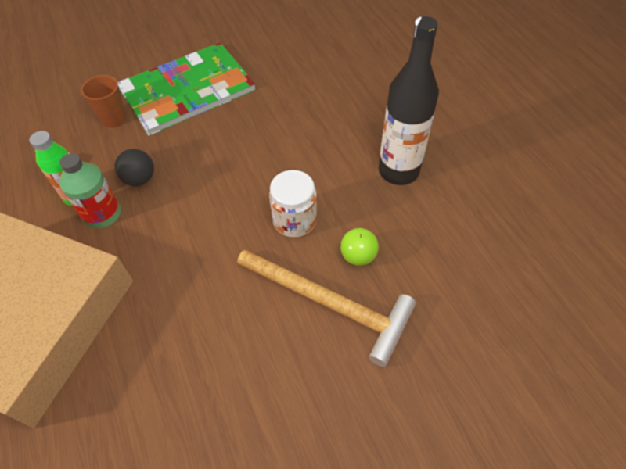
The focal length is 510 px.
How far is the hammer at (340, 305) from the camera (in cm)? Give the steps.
Real size: about 27.9 cm
Edges: (238, 256), (401, 334)
Size in the image = sqrt((401 - 238)^2 + (334 - 256)^2) = 181 px
Depth = focal length * real size / size in the image = 510 * 27.9 / 181 = 78.6 cm
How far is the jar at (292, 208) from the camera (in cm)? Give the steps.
Real size: about 10.9 cm
Edges: (291, 170), (294, 236)
Size in the image = sqrt((294 - 291)^2 + (236 - 170)^2) = 66 px
Depth = focal length * real size / size in the image = 510 * 10.9 / 66 = 84.2 cm
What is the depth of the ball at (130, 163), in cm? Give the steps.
Real size: about 6.3 cm
Edges: (120, 153), (147, 180)
Size in the image = sqrt((147 - 120)^2 + (180 - 153)^2) = 38 px
Depth = focal length * real size / size in the image = 510 * 6.3 / 38 = 84.6 cm
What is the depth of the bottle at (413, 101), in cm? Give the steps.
Real size: about 7.3 cm
Edges: (388, 95), (435, 106)
Size in the image = sqrt((435 - 388)^2 + (106 - 95)^2) = 48 px
Depth = focal length * real size / size in the image = 510 * 7.3 / 48 = 77.6 cm
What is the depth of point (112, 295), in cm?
78.0
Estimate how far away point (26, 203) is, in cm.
91.5
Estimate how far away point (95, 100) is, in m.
0.942
